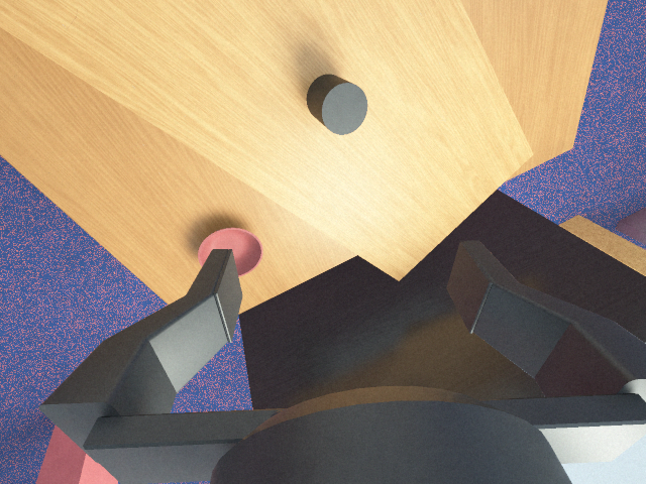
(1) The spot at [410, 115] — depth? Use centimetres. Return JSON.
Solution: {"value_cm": 47}
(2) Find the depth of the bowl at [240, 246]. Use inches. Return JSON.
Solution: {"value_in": 20}
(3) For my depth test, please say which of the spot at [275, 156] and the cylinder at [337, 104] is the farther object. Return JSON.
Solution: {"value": "spot at [275, 156]"}
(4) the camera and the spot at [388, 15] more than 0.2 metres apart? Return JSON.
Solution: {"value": true}
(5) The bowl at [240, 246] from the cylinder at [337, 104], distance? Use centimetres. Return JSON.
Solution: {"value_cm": 26}
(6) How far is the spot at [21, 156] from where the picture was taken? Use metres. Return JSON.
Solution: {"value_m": 0.34}
